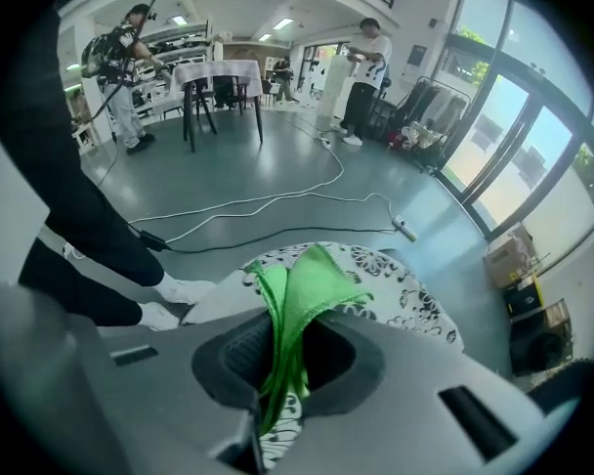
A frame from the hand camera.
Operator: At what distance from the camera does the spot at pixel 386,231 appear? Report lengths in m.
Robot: 0.879
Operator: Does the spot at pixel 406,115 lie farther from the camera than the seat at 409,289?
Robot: Yes
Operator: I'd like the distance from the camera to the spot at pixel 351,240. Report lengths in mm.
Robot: 780
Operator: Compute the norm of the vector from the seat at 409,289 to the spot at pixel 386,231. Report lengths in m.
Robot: 0.820
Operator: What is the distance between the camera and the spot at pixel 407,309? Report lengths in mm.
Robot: 170
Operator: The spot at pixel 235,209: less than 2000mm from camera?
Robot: Yes
